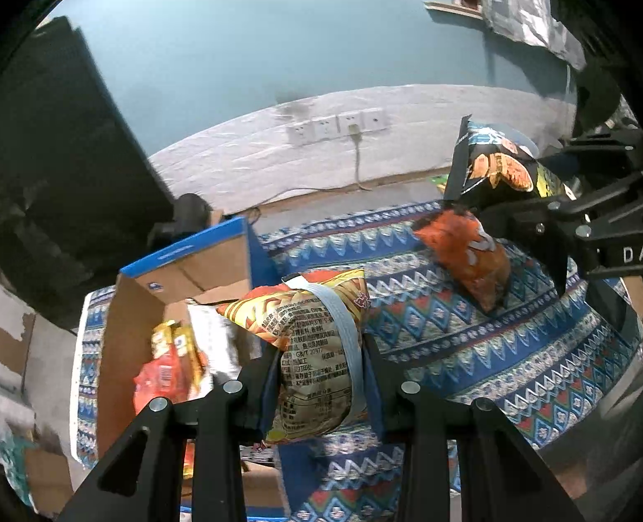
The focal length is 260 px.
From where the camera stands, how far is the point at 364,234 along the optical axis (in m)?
0.37

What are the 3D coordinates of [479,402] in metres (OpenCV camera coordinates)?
(0.052, 0.046, 0.062)

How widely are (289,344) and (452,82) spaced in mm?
990

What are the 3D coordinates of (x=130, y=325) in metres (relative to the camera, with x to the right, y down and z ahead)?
(-0.278, 0.090, 0.283)

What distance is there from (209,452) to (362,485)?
232 mm

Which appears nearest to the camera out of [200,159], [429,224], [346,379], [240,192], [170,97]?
[346,379]

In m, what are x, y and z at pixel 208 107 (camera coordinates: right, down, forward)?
(-0.352, -0.489, 0.639)

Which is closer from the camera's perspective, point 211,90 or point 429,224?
point 429,224

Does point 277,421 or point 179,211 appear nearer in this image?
point 277,421

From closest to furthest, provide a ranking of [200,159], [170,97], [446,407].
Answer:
[446,407], [170,97], [200,159]

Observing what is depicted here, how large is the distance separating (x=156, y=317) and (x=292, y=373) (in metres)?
0.37

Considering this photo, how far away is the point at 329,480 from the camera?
0.19m

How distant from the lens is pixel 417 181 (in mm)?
979

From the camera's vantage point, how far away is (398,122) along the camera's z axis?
0.78 metres

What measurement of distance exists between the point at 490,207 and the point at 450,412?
0.10 meters

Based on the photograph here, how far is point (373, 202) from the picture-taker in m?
0.95

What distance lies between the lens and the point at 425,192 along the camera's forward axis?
3.079ft

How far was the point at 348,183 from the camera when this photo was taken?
3.209 ft

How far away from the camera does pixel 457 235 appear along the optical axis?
260 mm

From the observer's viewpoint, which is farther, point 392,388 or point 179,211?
point 179,211

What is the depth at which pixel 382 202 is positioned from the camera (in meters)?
0.94

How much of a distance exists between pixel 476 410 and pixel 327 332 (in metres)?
0.06

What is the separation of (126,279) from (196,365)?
177 millimetres
